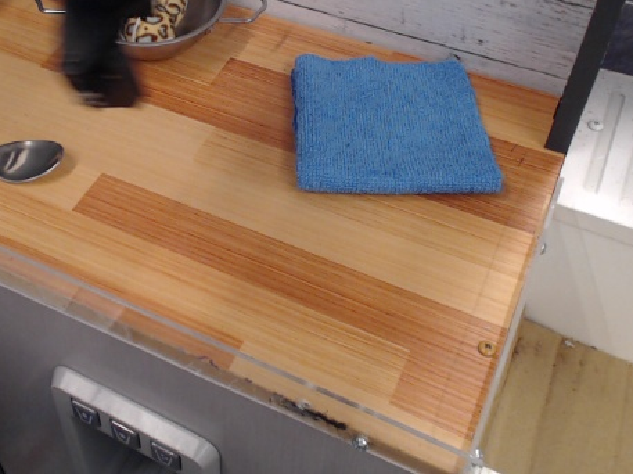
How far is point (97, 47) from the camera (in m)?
0.357
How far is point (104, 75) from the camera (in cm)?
36.3
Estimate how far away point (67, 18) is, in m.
0.350
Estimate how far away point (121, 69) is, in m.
0.361
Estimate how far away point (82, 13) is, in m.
0.350
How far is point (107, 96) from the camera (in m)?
0.396
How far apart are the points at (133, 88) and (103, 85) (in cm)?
1.6
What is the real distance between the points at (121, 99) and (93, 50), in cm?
4.9
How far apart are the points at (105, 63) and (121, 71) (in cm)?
1.0
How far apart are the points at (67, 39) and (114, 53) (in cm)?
2.2
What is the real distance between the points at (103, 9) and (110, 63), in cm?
2.3
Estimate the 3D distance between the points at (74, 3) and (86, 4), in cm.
0.6
